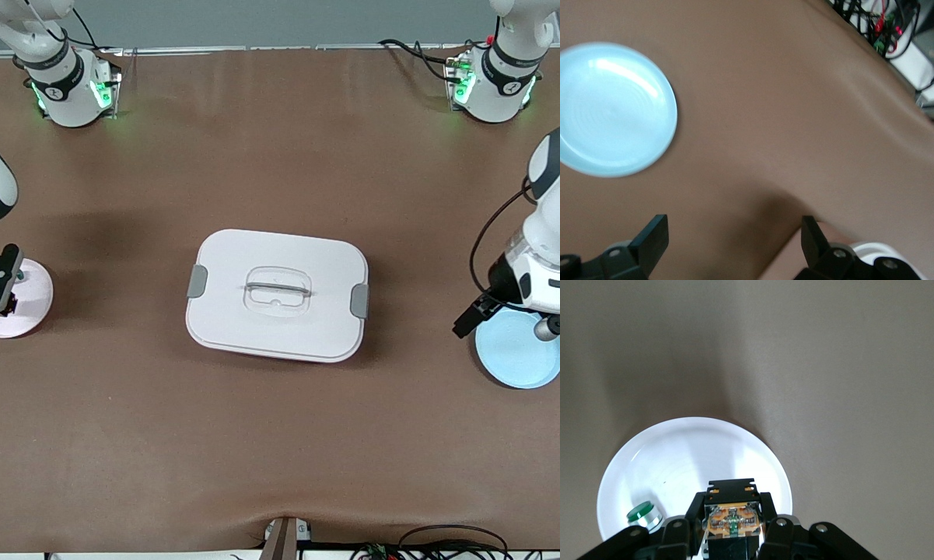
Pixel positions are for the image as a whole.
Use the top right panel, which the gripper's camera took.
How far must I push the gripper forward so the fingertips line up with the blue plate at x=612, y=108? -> 176 mm
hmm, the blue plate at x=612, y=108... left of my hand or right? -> left
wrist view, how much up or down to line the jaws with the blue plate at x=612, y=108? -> up 98 mm
